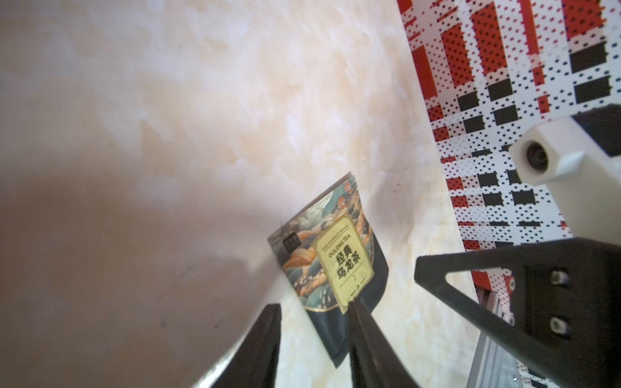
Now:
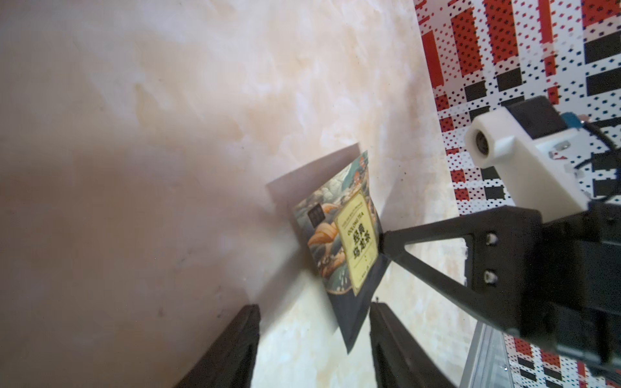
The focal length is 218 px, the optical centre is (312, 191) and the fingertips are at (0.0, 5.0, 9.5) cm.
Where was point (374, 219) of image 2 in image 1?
[367, 239]
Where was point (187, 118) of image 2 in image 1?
[186, 147]
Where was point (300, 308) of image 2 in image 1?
[294, 319]
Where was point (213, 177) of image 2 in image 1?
[210, 199]
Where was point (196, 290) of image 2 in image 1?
[195, 303]
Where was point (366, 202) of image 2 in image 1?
[353, 224]
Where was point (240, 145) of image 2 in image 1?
[234, 168]
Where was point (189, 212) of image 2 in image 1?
[188, 232]
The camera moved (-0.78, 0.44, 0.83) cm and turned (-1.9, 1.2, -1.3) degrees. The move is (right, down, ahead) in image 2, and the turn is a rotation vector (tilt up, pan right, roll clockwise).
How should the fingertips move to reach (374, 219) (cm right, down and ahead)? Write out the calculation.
Same point in image 1: (367, 239)
Lens distortion: small
Corrected for the turn = (367, 239) rotated by (1.9, -1.2, 1.3) degrees = (361, 232)
Disparity in x = 361 - 374 = -13 px
Pixels from centre = 361 - 312 = 49 px
Depth = (focal length * move right - pixels from centre * move ahead) / disparity = (218 * (-0.78) - 49 * 0.83) / (-13) = (-170.04 - 40.67) / (-13) = -210.71 / (-13) = 16.2 cm
Right of the camera: about 4.6 cm
Down from the camera: about 1.9 cm
From the fingertips = (right, down, depth) - fingertips = (4.6, 1.9, 16.2) - (0.0, 5.0, 9.5) = (4.6, -3.1, 6.7) cm
Is that point where the fingertips would close? no
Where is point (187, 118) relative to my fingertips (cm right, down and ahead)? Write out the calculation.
Same point in image 1: (186, 147)
Lens distortion: small, but non-square pixels can throw off triangulation
Depth: about 8.6 cm
Right of the camera: about -5.0 cm
Down from the camera: about -2.7 cm
From the fingertips = (right, down, depth) - fingertips = (-5.0, -2.7, 8.6) - (0.0, 5.0, 9.5) = (-5.0, -7.7, -0.9) cm
Is that point where the fingertips would close? no
